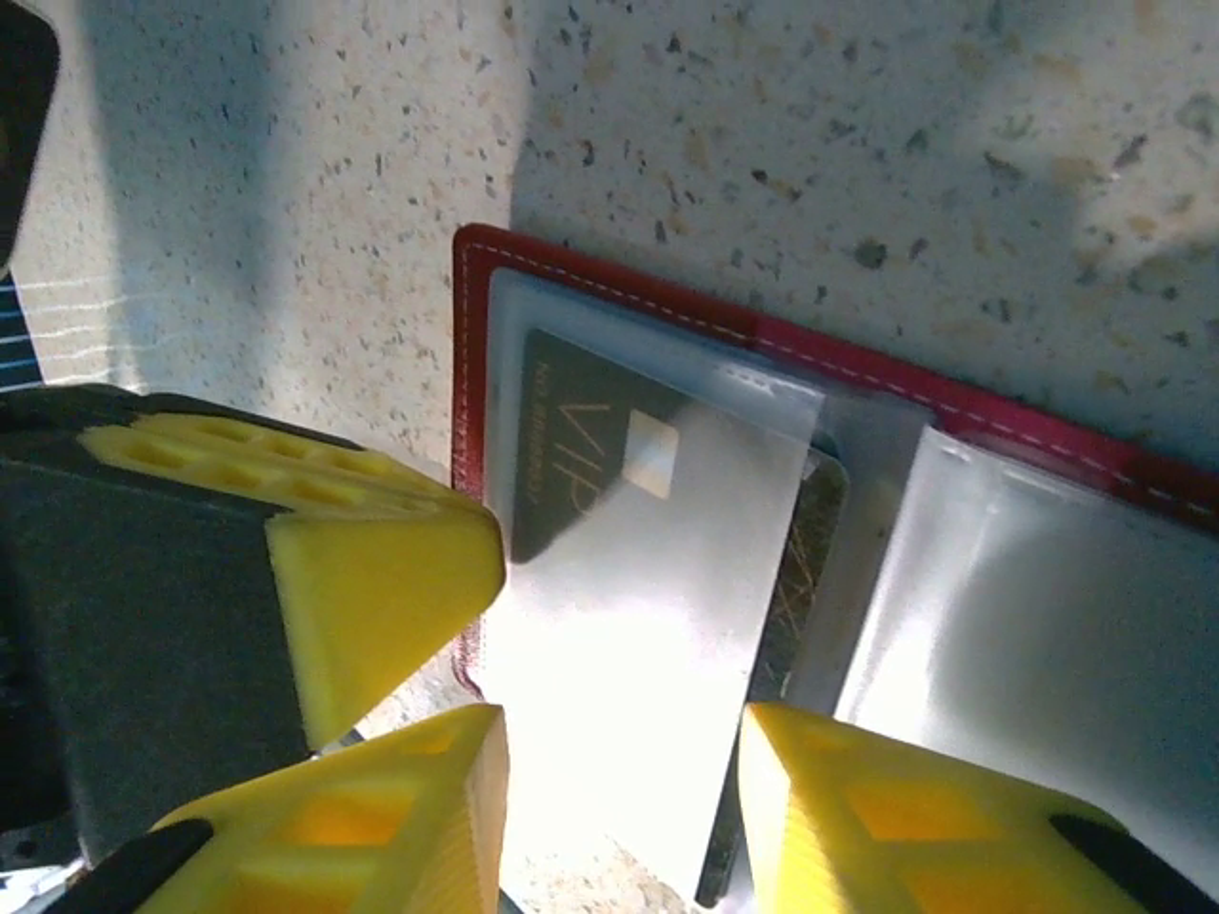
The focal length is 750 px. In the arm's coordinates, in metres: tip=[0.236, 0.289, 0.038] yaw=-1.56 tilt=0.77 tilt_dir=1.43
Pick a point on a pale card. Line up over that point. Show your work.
Pale card: at (648, 648)
Going straight down, the gripper lands at: (726, 665)
Error right in the image ≈ -0.016 m
Error up in the image ≈ -0.005 m, ignoring height (the point only appears above the landing spot because of the viewpoint)
Image right, in the arm's axes = (cos(yaw), sin(yaw)) = (cos(-1.56), sin(-1.56)) = (0.011, -1.000)
Image up, in the arm's axes = (-sin(yaw), cos(yaw)) = (1.000, 0.011)
Move = error right * image right + error up * image up = -0.016 * (0.011, -1.000) + (-0.005) * (1.000, 0.011) = (-0.005, 0.016) m
Target = tip + move = (0.236, 0.289) + (-0.005, 0.016) = (0.231, 0.305) m
Length of the move = sqrt((-0.005)^2 + 0.016^2) = 0.017 m
Lined up to begin with (within 0.02 m)? 0.017 < 0.02, so yes
